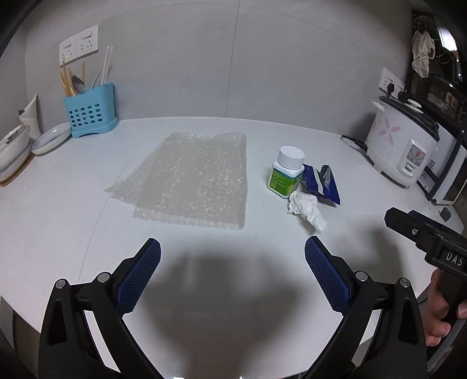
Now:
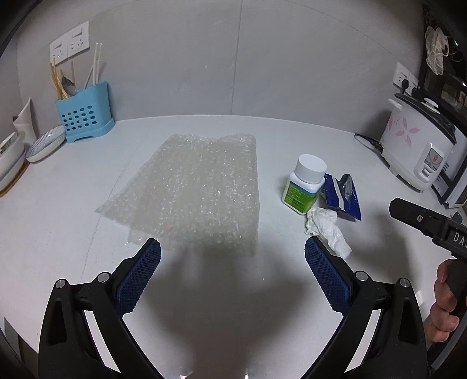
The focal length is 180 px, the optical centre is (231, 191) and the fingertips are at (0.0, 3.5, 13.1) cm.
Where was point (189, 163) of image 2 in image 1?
[188, 155]
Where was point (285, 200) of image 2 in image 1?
[270, 186]
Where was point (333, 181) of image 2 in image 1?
[314, 171]
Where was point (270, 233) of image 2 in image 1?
[256, 211]
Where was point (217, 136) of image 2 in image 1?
[212, 134]
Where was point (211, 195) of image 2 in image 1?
[206, 180]
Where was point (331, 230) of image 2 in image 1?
[310, 208]
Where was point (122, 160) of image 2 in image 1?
[127, 153]
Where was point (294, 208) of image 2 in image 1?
[278, 192]
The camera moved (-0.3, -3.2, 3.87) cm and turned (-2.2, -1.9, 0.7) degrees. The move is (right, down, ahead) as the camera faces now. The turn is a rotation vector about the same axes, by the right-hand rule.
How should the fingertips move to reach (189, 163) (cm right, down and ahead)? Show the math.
In image 1: (188, 155)
Lens distortion: too large to triangulate
Depth by eye ≈ 28.4 cm
Right of the camera ≈ -6.8 cm
Down from the camera ≈ -4.5 cm
From the fingertips = (right, down, depth) − fingertips = (-6.8, -4.5, 28.4) − (0.0, 3.5, 13.1) = (-6.8, -8.0, 15.3) cm
Between the fingers? no
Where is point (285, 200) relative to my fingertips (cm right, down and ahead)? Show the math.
In image 1: (270, 186)
Lens distortion: small
Corrected for the turn = (270, 186) rotated by (2.2, 1.9, -0.7) degrees = (276, 178)
Shift in y = 178 − 200 = -22 px
Pixels from centre = 178 − 191 = -13 px
Depth = (focal length × move down − pixels from centre × move ahead) / shift = (180 × (-3.2) − (-13) × 3.87) / (-22) = (-576 − (-50.31)) / (-22) = -525.69 / (-22) = 23.9 cm
Right of the camera = (x − centre x) × depth / focal length = (285 − 231) × 23.9 / 180 = 7.2 cm
Down from the camera = (y − centre y) × depth / focal length = (200 − 191) × 23.9 / 180 = 1.2 cm
From the fingertips = (right, down, depth) − fingertips = (7.2, 1.2, 23.9) − (0.0, 3.5, 13.1) = (7.2, -2.3, 10.8) cm
Between the fingers? no
